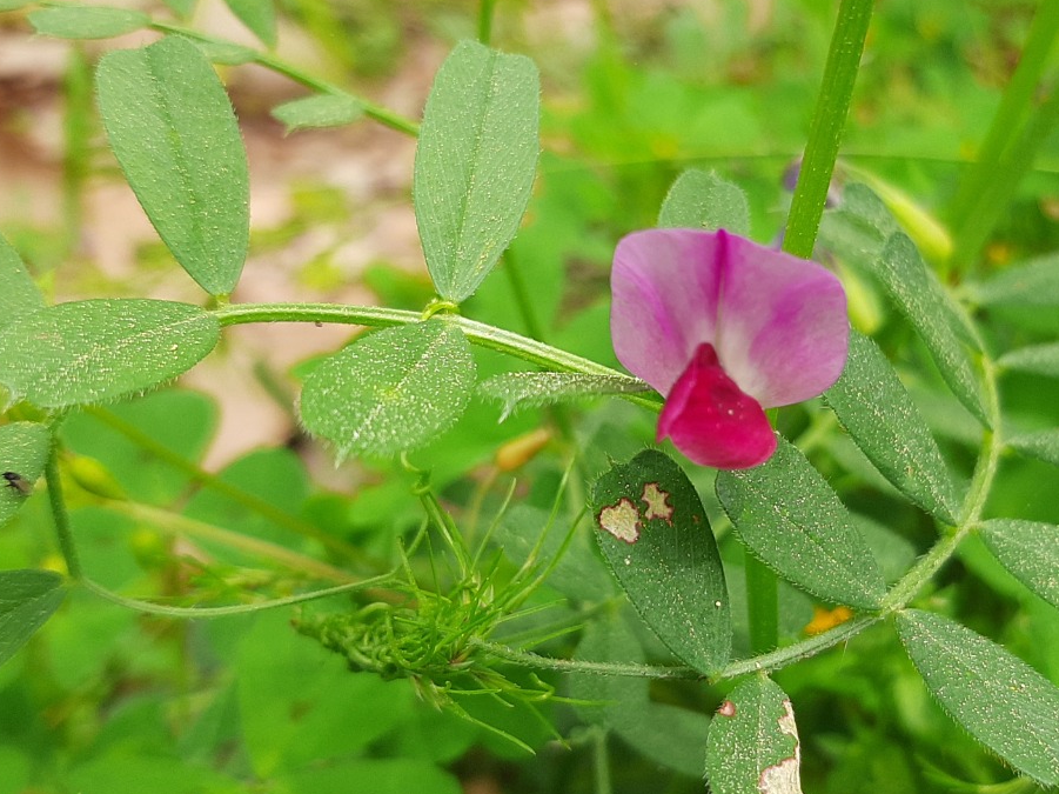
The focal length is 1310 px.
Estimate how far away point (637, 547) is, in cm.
9.4
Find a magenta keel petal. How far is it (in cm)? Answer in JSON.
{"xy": [715, 418], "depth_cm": 8.9}
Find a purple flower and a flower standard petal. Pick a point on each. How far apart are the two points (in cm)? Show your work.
Purple flower: pixel (725, 337), depth ≈ 9.2 cm
Flower standard petal: pixel (779, 322), depth ≈ 8.9 cm
Offset in the image plane ≈ 0.4 cm
Depth offset = 9.2 - 8.9 = 0.3 cm
Distance = sqrt(offset in the image plane^2 + depth offset^2) = sqrt(0.4^2 + 0.3^2) = 0.5 cm
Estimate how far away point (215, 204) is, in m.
0.103
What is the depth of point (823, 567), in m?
0.098
